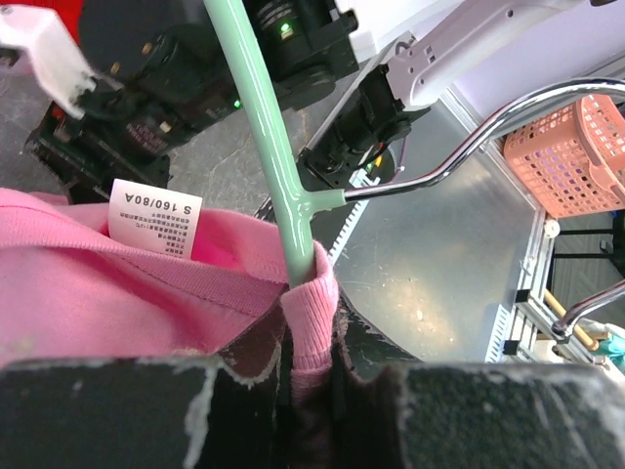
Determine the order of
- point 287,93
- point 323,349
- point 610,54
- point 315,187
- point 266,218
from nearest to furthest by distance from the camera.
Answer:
point 323,349 < point 287,93 < point 266,218 < point 315,187 < point 610,54

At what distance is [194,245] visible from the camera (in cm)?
17.6

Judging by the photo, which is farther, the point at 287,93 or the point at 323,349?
the point at 287,93

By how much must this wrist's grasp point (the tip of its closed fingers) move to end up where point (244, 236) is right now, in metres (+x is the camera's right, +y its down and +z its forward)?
(-0.029, -0.018, 0.012)

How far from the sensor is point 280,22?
24.2cm

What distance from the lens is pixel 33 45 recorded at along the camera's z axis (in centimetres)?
23.0

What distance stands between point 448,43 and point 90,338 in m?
0.400

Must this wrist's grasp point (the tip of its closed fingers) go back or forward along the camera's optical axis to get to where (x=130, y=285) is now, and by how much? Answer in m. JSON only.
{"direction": "forward", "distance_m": 0.020}

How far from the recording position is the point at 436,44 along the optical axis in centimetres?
39.6

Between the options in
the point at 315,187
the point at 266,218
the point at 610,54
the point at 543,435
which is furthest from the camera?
the point at 610,54

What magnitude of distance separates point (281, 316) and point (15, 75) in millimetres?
442

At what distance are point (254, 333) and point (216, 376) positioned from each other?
0.191ft

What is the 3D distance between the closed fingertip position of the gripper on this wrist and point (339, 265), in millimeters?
387

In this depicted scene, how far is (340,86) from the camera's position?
2.027 feet

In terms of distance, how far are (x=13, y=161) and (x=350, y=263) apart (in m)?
0.400

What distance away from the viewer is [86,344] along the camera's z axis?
0.547ft

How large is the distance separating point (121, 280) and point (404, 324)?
0.476 metres

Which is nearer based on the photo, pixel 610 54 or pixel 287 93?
pixel 287 93

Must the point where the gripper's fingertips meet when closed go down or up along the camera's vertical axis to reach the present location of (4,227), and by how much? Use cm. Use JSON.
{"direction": "up", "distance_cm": 2.2}

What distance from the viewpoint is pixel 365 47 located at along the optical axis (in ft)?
0.861

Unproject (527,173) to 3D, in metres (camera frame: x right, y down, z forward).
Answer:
(0.459, -0.133, 0.829)

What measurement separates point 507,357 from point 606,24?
57.3 cm

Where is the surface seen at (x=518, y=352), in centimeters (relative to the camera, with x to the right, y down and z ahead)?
(35.4, 21.0, 67.1)

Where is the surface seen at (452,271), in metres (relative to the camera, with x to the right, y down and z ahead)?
(0.233, 0.065, 0.662)

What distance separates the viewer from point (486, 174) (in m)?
0.794

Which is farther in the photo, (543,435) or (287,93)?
(287,93)

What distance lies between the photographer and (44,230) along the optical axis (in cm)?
15.4
